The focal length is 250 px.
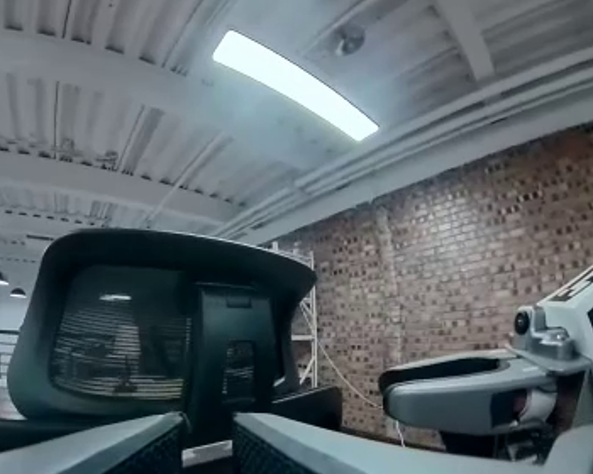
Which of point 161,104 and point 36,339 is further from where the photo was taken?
point 161,104

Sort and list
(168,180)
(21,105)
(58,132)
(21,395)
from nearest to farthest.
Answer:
(21,395) < (21,105) < (58,132) < (168,180)

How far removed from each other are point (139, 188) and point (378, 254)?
285.8cm

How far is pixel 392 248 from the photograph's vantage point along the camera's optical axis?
101.14 inches

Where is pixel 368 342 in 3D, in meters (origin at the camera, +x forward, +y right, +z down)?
(2.445, 0.748, 1.001)

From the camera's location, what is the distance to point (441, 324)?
82.06 inches

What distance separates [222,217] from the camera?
3.724 meters

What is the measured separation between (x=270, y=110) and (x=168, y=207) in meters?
1.774

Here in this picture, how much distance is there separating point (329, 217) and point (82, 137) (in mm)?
2872

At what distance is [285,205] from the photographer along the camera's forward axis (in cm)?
328.8

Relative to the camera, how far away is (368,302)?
2577 millimetres

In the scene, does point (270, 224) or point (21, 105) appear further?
point (270, 224)

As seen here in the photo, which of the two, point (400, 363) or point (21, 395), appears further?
point (400, 363)

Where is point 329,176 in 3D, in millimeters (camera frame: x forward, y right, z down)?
(2790, 350, -623)

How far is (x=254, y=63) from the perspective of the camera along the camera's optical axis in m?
1.249

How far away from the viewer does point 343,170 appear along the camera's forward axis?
106.53 inches

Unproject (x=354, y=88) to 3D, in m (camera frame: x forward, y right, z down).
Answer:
(2.200, 0.542, -1.261)

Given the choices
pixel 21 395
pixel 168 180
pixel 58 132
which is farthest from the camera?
pixel 168 180

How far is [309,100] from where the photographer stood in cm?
154.8

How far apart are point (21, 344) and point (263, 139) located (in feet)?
7.853

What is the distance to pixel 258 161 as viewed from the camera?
3.069 meters

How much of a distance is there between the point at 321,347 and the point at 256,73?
2597mm

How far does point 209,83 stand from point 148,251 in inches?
89.06
